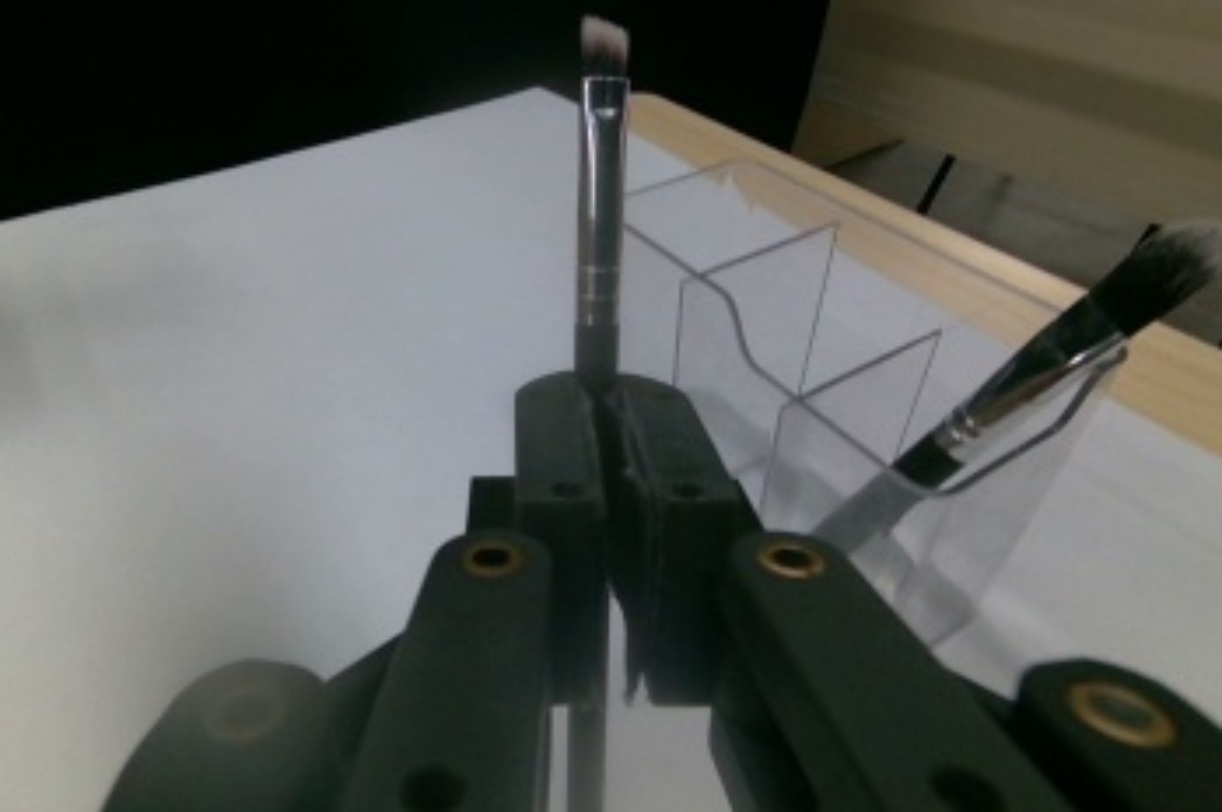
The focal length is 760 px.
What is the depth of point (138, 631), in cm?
24.3
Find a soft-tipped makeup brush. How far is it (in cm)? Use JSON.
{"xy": [1181, 260], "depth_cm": 15.2}
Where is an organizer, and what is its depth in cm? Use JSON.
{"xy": [842, 334], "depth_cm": 24.0}
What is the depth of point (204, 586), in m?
0.26
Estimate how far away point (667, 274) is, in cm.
21.1
